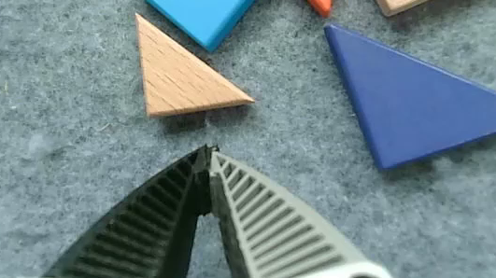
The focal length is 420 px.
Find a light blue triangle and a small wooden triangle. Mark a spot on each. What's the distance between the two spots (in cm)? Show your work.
Light blue triangle: pixel (206, 4), depth: about 13.4 cm
Small wooden triangle: pixel (181, 85), depth: about 13.3 cm
Difference in the image plane: about 2.7 cm
Depth difference = 13.4 - 13.3 = 0.1 cm
Total distance = sqrt(difference in the image plane^2 + depth difference^2) = sqrt(2.7^2 + 0.1^2) = 2.7 cm
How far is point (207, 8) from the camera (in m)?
0.134
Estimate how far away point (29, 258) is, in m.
0.146
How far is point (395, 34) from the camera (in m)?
0.134
